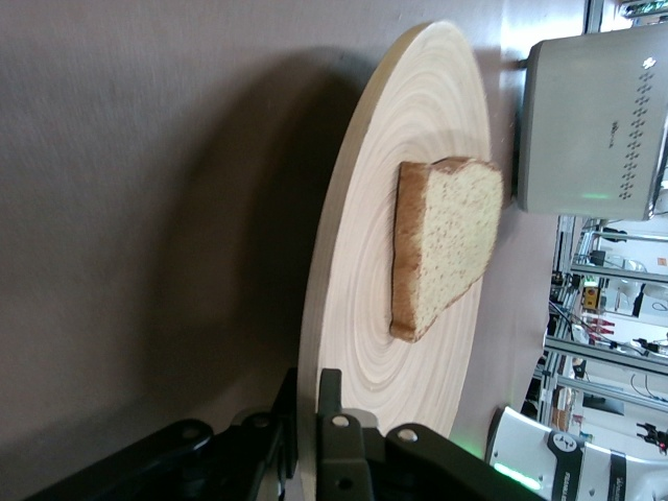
**Question:** Guess how far the toast is from the lens. Roughly is fine.
**Answer:** Approximately 258 mm.

**Question:** Depth estimate for the plate located at (355,314), please. Roughly is fine.
**Answer:** Approximately 210 mm.

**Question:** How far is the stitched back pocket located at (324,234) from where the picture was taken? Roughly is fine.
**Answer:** Not in view.

**Question:** The surface at (522,468) closer than 2000 mm to the lens?
**Answer:** Yes.

